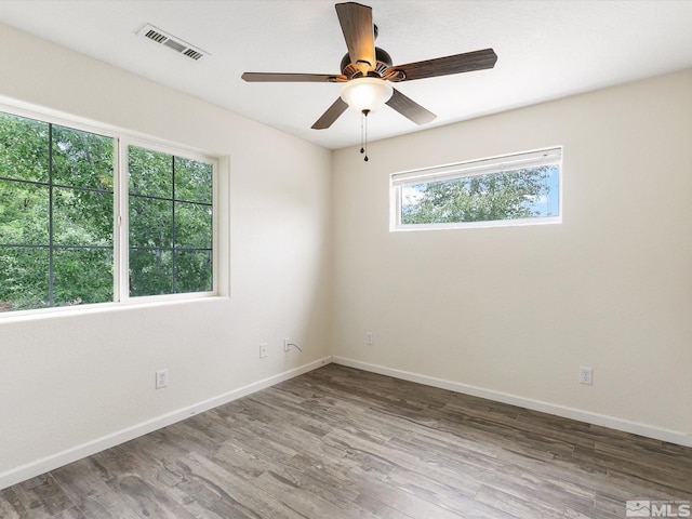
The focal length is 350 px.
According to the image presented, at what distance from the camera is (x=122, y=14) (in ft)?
5.77

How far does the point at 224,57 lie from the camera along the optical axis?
2131 millimetres

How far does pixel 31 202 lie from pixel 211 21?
1.49 meters

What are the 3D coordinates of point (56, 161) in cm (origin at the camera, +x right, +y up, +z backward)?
(-179, 61, -214)

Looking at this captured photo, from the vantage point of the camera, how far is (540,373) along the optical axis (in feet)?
9.16

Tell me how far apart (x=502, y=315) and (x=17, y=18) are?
368 centimetres

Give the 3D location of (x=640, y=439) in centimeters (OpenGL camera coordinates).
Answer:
(199, -122, -233)

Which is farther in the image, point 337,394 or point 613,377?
point 337,394

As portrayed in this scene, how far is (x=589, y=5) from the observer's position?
1665 millimetres

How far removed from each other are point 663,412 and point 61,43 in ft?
14.6

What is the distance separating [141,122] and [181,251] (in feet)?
3.17

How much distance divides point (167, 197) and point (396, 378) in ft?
8.85

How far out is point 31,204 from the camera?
2.04 metres

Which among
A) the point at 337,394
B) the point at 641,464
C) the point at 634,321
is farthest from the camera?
the point at 337,394

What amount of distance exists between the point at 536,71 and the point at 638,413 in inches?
96.2

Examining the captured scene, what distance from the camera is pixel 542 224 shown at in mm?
2773

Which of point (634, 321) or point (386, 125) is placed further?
point (386, 125)

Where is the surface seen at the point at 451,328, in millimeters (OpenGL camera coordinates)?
(983, -640, -3223)

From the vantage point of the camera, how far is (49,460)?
198 cm

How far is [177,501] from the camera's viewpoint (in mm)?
1749

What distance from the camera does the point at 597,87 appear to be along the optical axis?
8.07 ft

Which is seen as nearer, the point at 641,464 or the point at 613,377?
the point at 641,464

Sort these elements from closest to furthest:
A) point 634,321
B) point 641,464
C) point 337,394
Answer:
point 641,464, point 634,321, point 337,394
